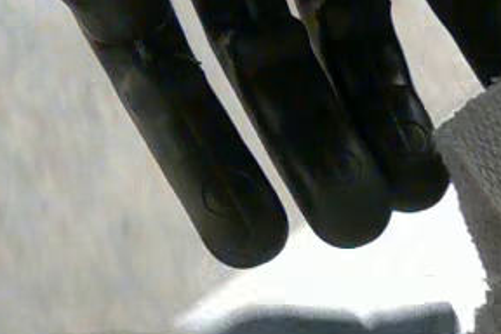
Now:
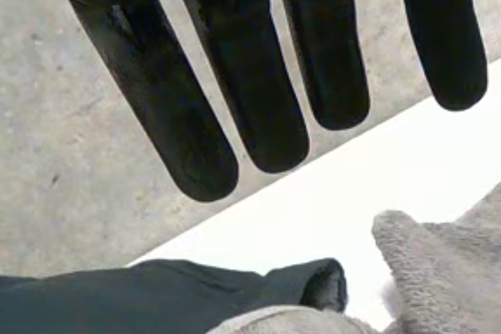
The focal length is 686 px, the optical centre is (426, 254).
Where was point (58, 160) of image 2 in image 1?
[128, 208]
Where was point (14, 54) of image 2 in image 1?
[74, 107]
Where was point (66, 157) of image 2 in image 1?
[136, 203]
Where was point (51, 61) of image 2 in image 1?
[110, 109]
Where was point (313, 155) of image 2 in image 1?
hidden
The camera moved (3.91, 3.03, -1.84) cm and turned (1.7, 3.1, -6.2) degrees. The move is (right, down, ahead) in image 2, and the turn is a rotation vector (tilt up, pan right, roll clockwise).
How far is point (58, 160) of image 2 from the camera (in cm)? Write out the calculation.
Same point in image 1: (128, 208)
Lens distortion: small
Without the rotation = (128, 208) rotated by (-1.7, -3.1, 6.2) degrees = (89, 193)
Disparity in y = 193 − 160 = 33 px
Pixels from centre = 193 − 254 = -61 px
Depth = (focal length × move down − pixels from centre × move ahead) / disparity = (686 × 3.03 − (-61) × (-1.84)) / 33 = (2078.58 − 112.24) / 33 = 1966.34 / 33 = 59.6 cm
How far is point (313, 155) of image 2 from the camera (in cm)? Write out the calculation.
Same point in image 1: hidden, so can't triangulate
Depth by eye ≈ 72.1 cm
